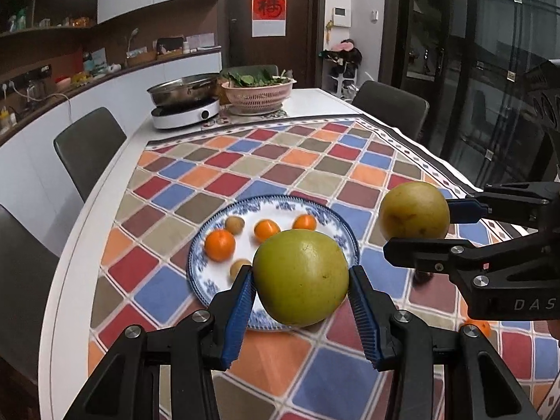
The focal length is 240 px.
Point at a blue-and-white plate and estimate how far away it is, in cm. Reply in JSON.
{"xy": [209, 276], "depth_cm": 26.3}
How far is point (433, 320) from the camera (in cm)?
22.7
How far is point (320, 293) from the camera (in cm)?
9.6
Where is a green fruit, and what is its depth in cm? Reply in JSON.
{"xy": [298, 268], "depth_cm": 9.7}
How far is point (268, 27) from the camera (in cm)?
179.3
